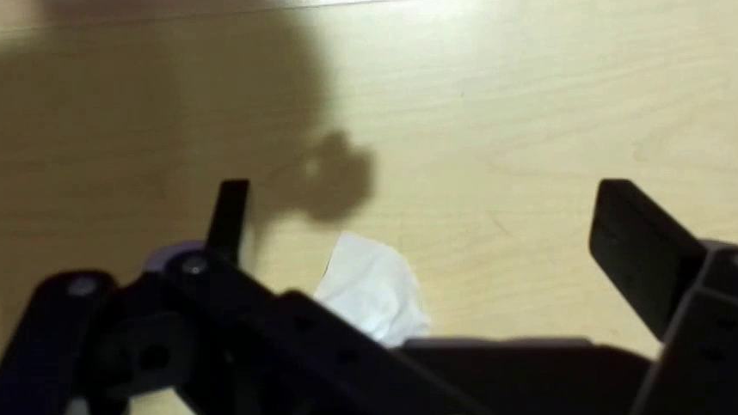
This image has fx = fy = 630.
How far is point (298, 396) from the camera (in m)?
0.085
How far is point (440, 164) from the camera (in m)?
0.411
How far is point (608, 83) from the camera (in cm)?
40.6
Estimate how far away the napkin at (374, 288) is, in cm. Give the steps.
Real size ≈ 8.4 cm
Edges: (329, 258), (429, 325)
Apparent size = √((429 − 329)² + (325 − 258)²) = 120 px
Depth = focal length × real size ÷ apparent size = 630 × 8.4 ÷ 120 = 44.1 cm
